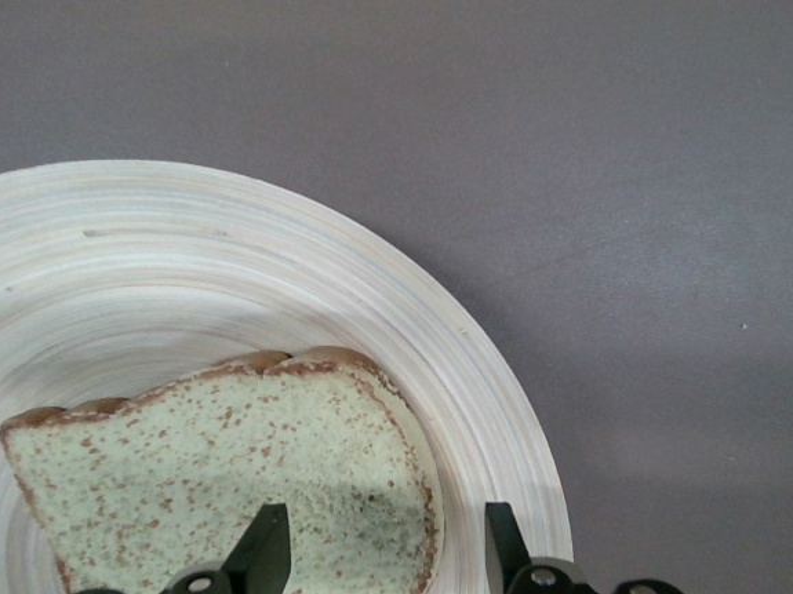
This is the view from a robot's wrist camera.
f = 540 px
* **gripper advance needed to reach the bread slice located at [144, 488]:** 2.6 cm
* **side shift to align with the bread slice:** left: 8.7 cm
